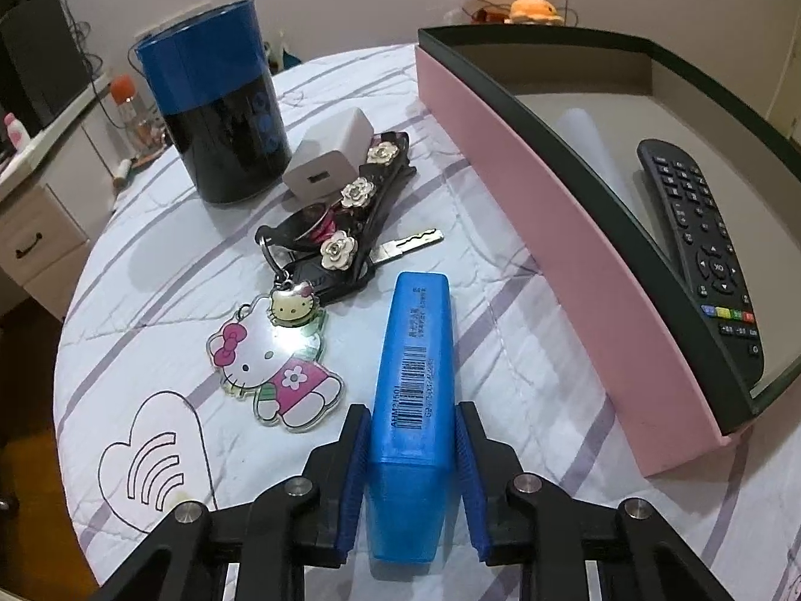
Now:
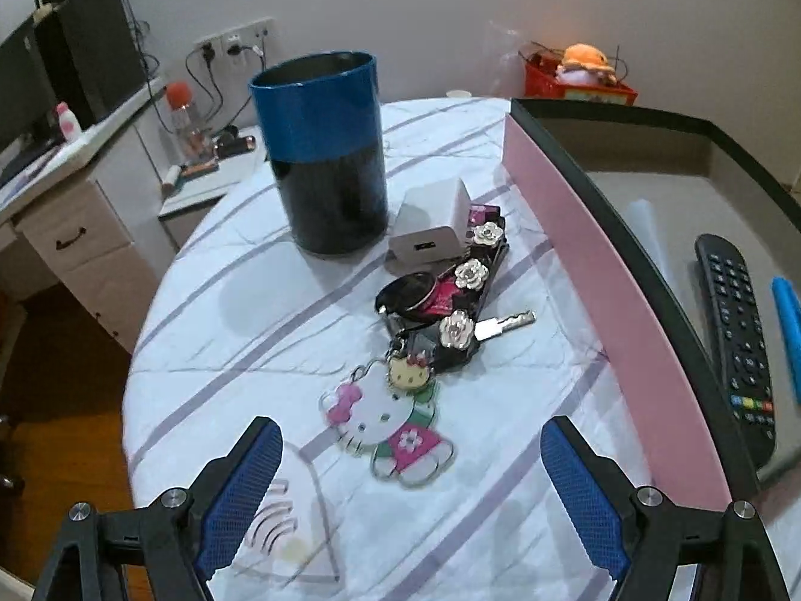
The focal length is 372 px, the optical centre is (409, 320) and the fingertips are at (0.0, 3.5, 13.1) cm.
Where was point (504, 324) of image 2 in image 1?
[404, 246]
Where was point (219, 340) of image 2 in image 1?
[126, 301]
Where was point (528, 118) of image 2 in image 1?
[437, 44]
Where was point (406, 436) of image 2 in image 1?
[290, 374]
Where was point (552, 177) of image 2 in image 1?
[462, 94]
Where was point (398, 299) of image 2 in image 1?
[288, 232]
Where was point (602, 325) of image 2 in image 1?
[529, 235]
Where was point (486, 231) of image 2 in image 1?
[379, 151]
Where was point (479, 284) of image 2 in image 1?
[365, 201]
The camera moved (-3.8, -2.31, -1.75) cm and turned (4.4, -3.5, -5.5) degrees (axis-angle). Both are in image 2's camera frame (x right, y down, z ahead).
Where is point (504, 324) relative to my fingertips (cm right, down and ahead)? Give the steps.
In image 1: (404, 246)
Lens distortion: small
Without the rotation = (404, 246) rotated by (-4.4, 3.5, 5.5) degrees = (432, 276)
Parallax in x = 432 - 504 = -72 px
Pixels from centre = 432 - 409 = 23 px
Depth = (focal length * move right - pixels from centre * move ahead) / parallax = (372 * (-3.8) - 23 * (-1.75)) / (-72) = (-1413.6 - (-40.25)) / (-72) = -1373.35 / (-72) = 19.1 cm
Right of the camera = (x - centre x) * depth / focal length = (504 - 409) * 19.1 / 372 = 4.9 cm
Down from the camera = (y - centre y) * depth / focal length = (324 - 320) * 19.1 / 372 = 0.2 cm
Offset = (right, down, depth) - fingertips = (4.9, 0.2, 19.1) - (0.0, 3.5, 13.1) = (4.9, -3.3, 6.0) cm
If I closed now, would that point be between the fingertips? no
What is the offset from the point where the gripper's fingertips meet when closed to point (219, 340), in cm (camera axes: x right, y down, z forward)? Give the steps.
In image 1: (126, 301)
Lens distortion: too large to triangulate
Depth ≈ 18.7 cm
Right of the camera ≈ -10.5 cm
Down from the camera ≈ 1.1 cm
Offset = (right, down, depth) - fingertips = (-10.5, 1.1, 18.7) - (0.0, 3.5, 13.1) = (-10.5, -2.4, 5.6) cm
If I closed now, would that point be between the fingertips? no
